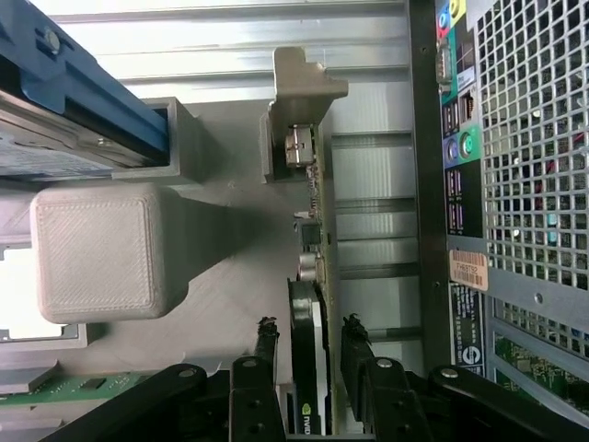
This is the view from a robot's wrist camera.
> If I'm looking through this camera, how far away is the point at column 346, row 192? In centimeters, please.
Depth: 22.0cm.
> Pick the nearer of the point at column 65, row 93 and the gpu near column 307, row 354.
Closer: the point at column 65, row 93
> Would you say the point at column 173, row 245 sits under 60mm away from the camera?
Nope
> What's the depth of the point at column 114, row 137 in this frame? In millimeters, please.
127mm from the camera.
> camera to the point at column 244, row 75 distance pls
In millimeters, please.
The point at column 244, row 75 sits about 217mm away.
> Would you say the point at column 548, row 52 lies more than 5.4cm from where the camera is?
Yep
